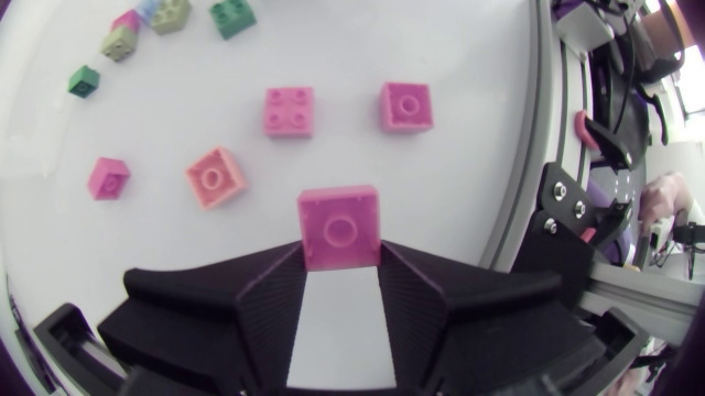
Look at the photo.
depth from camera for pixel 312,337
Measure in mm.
166 mm

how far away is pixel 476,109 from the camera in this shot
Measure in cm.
18.3 cm

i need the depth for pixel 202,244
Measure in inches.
6.4 in

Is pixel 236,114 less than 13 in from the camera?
yes

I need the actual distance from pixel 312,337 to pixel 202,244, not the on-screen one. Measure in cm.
11.0 cm

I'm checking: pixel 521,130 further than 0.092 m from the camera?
yes

